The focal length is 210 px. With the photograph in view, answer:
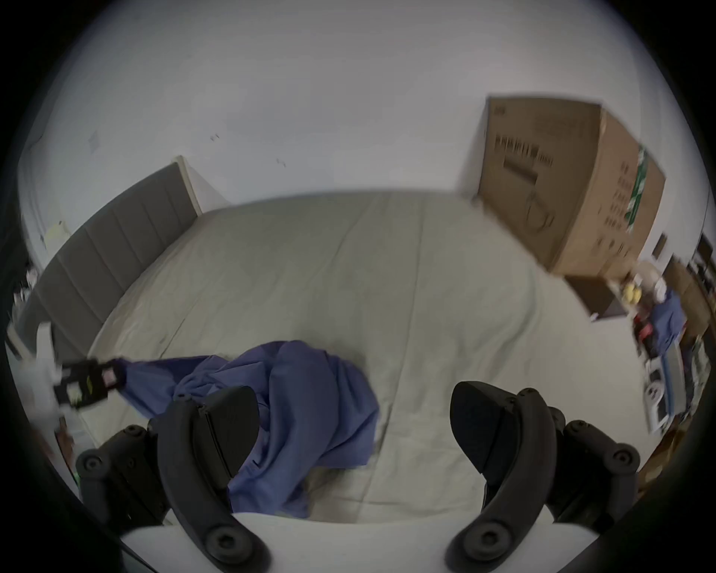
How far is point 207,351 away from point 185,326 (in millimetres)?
115

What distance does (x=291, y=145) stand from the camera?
0.772 m

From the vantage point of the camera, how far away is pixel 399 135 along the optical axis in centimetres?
72.3

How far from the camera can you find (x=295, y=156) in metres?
0.809

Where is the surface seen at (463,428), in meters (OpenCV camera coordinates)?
(0.049, 0.066, 0.077)

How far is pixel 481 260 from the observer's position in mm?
466

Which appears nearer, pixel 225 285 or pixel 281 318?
pixel 281 318

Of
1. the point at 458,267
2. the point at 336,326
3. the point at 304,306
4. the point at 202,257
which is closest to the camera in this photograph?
the point at 336,326

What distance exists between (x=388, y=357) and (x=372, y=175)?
2.677ft

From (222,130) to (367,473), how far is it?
1.272 metres

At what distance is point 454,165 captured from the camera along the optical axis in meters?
0.785

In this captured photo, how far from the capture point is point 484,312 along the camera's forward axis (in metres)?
0.356

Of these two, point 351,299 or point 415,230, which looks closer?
point 351,299

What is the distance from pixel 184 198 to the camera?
82.7 centimetres

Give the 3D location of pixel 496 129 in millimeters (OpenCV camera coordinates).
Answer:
(557, -634, 572)

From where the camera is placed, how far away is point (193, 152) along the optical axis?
0.736 metres

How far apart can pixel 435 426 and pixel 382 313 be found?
20.9cm

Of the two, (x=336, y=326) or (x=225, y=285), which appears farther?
(x=225, y=285)

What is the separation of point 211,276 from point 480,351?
644mm

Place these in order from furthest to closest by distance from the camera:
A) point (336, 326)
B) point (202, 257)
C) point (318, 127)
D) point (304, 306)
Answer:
point (318, 127)
point (202, 257)
point (304, 306)
point (336, 326)

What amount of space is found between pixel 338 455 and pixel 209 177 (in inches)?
50.52

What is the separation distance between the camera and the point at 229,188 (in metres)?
0.908

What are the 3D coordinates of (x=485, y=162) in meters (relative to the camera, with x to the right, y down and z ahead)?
(0.571, -0.562, 0.733)
